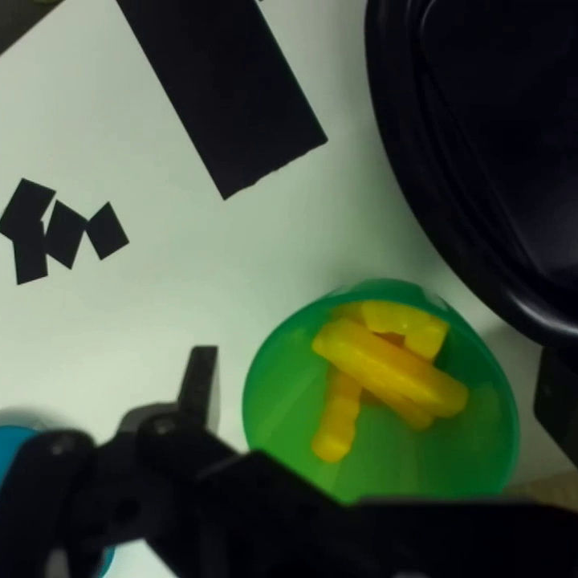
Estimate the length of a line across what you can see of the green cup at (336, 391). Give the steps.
Actual size ≈ 8.1 cm
Edge pixels: (243, 396), (508, 383)
Apparent size = √((508 - 243)² + (396 - 383)²) = 265 px
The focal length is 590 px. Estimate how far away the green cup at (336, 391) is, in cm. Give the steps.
Distance from the camera = focal length · actual size / apparent size = 590 · 8.1 / 265 = 18.0 cm
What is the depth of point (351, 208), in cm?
23.3
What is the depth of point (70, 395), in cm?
29.3
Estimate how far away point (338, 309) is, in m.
0.210
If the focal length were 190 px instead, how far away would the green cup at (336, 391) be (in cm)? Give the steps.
Distance from the camera = focal length · actual size / apparent size = 190 · 8.1 / 265 = 5.8 cm
